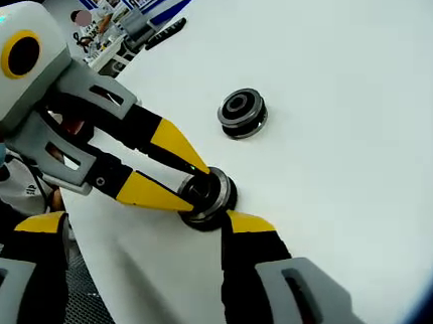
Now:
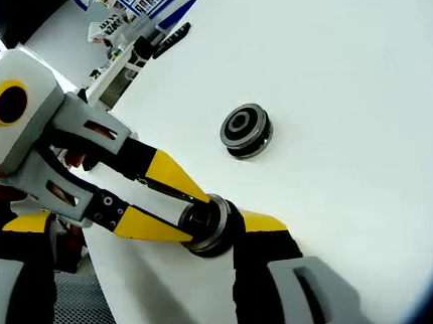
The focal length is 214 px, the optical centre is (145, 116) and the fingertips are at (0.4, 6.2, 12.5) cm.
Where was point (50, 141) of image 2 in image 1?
[48, 106]
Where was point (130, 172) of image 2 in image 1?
[131, 141]
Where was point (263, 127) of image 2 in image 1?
[259, 110]
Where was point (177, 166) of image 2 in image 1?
[181, 135]
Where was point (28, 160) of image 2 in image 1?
[28, 121]
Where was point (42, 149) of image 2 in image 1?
[42, 111]
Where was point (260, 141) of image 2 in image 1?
[255, 123]
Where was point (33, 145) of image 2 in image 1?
[34, 106]
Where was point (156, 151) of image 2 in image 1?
[161, 119]
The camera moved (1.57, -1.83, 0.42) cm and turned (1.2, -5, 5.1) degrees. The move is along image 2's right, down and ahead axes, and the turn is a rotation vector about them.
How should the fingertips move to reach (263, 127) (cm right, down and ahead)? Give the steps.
Same point in image 1: (259, 110)
Lens distortion: too large to triangulate
Estimated depth ≈ 13.8 cm
Right of the camera ≈ 8.5 cm
Down from the camera ≈ 0.8 cm
From the fingertips = (right, down, depth) - fingertips = (8.5, 0.8, 13.8) - (0.4, 6.2, 12.5) = (8.1, -5.4, 1.3) cm
Is that point where the fingertips would close? no
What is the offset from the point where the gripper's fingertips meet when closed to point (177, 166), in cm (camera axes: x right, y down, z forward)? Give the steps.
Same point in image 1: (181, 135)
Lens distortion: small
Corrected for the turn = (181, 135) rotated by (-1.2, 5, -5.1) degrees = (202, 136)
Shift in y = 136 - 166 = -30 px
Pixels from centre = 136 - 116 = 20 px
Depth = (focal length · move down - pixels from centre · move ahead) / shift = (214 · (-1.83) - 20 · 0.42) / (-30) = (-391.62 - 8.4) / (-30) = -400.02 / (-30) = 13.3 cm
Right of the camera = (x - centre x) · depth / focal length = (177 - 145) · 13.3 / 214 = 2.0 cm
Down from the camera = (y - centre y) · depth / focal length = (166 - 116) · 13.3 / 214 = 3.1 cm
From the fingertips = (right, down, depth) - fingertips = (2.0, 3.1, 13.3) - (0.4, 6.2, 12.5) = (1.6, -3.1, 0.8) cm
Is that point where the fingertips would close? no
